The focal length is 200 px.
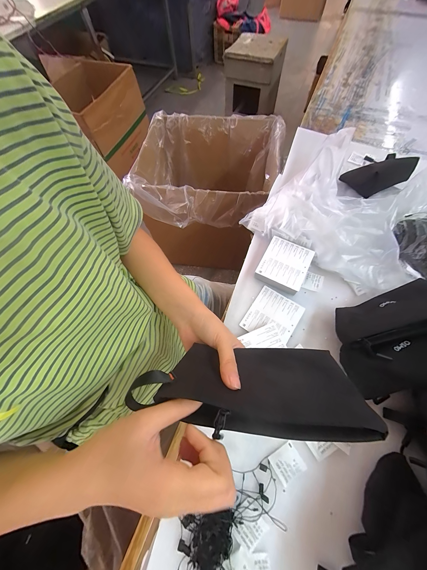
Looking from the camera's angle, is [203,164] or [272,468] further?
[203,164]

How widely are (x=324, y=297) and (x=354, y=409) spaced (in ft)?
0.883

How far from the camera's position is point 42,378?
7.55 inches

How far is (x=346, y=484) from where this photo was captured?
0.281 meters

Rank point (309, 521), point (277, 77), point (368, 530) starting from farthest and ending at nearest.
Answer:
point (277, 77)
point (309, 521)
point (368, 530)

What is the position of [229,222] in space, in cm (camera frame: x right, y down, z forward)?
(6.8, -26.6, 85.4)

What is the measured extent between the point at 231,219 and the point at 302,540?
83.9 centimetres

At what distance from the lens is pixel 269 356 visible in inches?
8.95

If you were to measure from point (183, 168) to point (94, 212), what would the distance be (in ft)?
3.601

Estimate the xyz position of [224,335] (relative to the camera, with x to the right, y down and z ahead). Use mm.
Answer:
(13, 59, 232)

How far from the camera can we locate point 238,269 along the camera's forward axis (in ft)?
4.200

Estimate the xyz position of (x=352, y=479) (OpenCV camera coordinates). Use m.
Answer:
(0.197, 0.276, 0.283)

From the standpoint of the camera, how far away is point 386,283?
0.356m

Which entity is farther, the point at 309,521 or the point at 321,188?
the point at 321,188

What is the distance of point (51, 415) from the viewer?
0.211 meters

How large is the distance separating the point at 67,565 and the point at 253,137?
1.830 meters

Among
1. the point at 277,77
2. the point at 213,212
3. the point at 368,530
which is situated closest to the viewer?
the point at 368,530

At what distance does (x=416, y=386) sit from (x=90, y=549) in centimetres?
63.8

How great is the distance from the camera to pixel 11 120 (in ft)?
0.479

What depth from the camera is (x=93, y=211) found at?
0.753ft

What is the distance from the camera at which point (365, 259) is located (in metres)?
0.353

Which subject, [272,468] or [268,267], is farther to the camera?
[268,267]

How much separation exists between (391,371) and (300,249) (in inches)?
9.74
